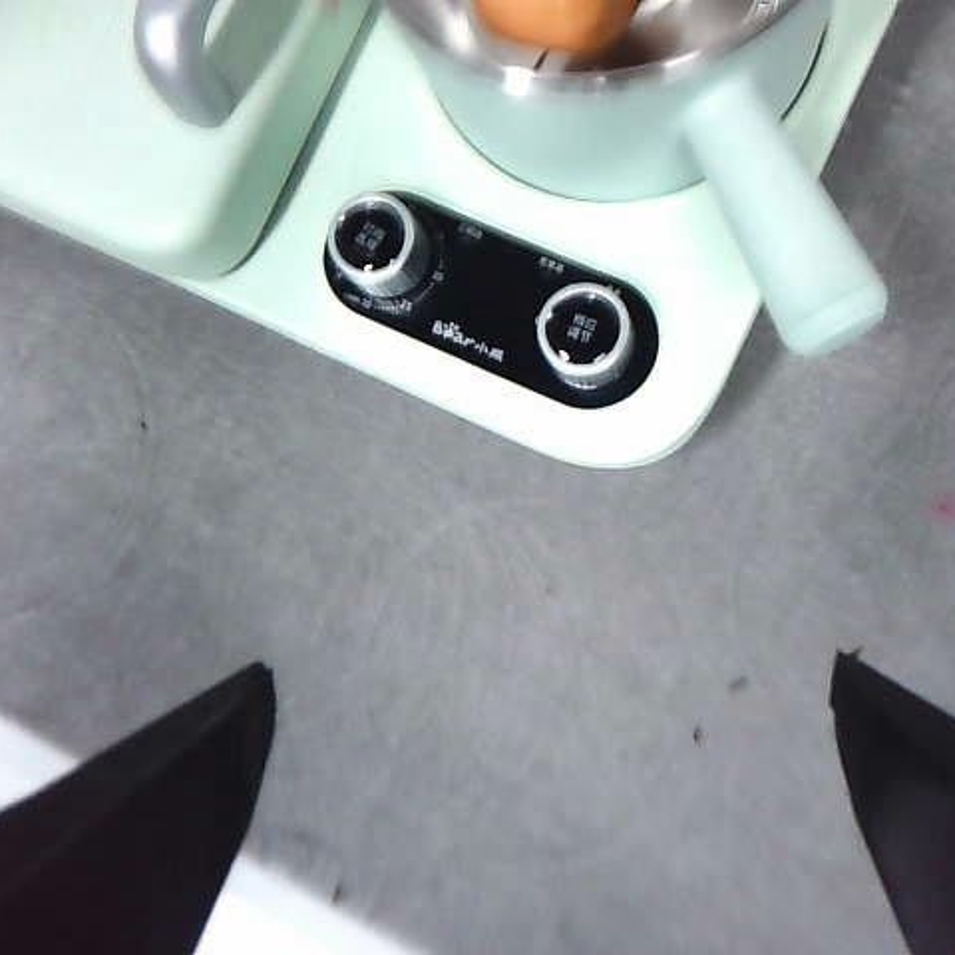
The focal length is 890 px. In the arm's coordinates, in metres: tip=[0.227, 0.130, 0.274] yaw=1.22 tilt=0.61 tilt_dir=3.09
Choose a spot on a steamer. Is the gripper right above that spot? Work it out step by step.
Steamer: at (613, 120)
Going straight down, the gripper lands at: (668, 673)
Error right in the image: about -0.006 m
Error up in the image: about 0.163 m
Image right, in the arm's axes = (cos(yaw), sin(yaw)) = (cos(1.22), sin(1.22)) = (0.344, 0.939)
Image up, in the arm's axes = (-sin(yaw), cos(yaw)) = (-0.939, 0.344)
Move = error right * image right + error up * image up = -0.006 * (0.344, 0.939) + 0.163 * (-0.939, 0.344) = (-0.155, 0.050) m
Goal = tip + move = (0.227, 0.130) + (-0.155, 0.050) = (0.072, 0.180) m
Distance to move = sqrt((-0.155)^2 + 0.050^2) = 0.163 m
Lined up (within 0.02 m)? 0.163 >= 0.02, so no
